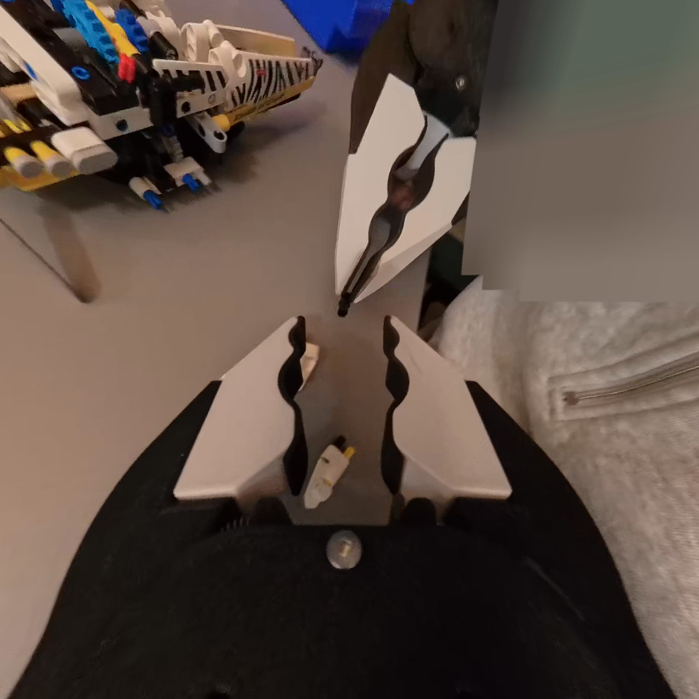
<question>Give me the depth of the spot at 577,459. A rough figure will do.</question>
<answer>About 13 cm.</answer>
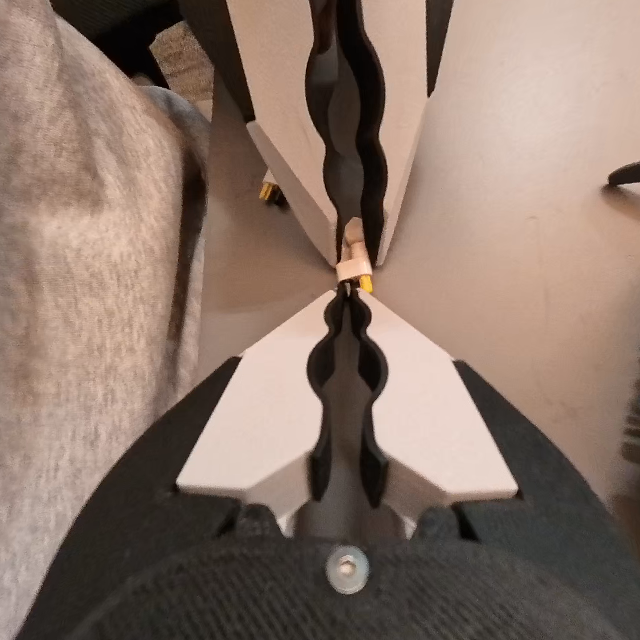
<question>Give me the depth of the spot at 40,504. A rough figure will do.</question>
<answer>About 14 cm.</answer>
